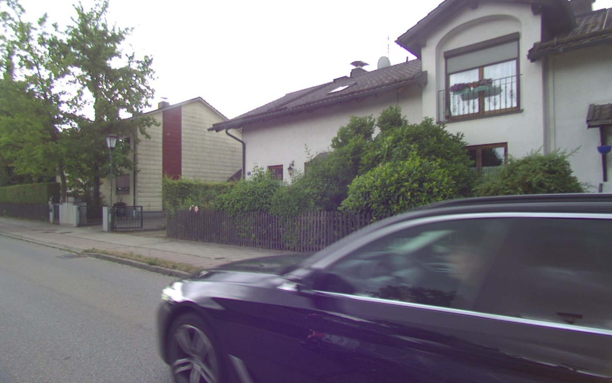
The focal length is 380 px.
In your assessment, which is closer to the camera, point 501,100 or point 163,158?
point 501,100

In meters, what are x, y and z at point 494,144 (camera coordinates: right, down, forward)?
(5.07, -1.23, 10.62)

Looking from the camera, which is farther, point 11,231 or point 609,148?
point 11,231

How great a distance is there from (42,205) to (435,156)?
22871 millimetres

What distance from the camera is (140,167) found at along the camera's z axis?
24.1 metres

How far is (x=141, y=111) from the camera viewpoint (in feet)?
68.2

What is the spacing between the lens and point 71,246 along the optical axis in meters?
11.8

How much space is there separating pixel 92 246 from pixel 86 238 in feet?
8.89

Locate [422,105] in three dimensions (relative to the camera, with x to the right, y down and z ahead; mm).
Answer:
(3625, -2632, 12168)

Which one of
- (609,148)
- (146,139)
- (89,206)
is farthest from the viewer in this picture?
(146,139)

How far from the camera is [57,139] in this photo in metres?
21.5

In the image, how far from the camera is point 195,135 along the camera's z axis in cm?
2744

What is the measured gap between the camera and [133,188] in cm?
2418

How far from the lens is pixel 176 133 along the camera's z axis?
26.1 metres

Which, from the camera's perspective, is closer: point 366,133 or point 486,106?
point 366,133

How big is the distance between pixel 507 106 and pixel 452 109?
1.46 m

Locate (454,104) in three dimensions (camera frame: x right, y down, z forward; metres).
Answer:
(4.46, -2.54, 11.73)

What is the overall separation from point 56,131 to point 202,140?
10.1 metres

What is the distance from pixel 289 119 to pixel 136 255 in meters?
8.68

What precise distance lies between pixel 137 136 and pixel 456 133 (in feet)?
65.8

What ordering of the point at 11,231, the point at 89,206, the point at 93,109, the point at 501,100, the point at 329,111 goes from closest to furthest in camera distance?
1. the point at 501,100
2. the point at 329,111
3. the point at 11,231
4. the point at 93,109
5. the point at 89,206

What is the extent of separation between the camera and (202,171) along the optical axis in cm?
2785

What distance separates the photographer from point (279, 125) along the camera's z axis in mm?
16036
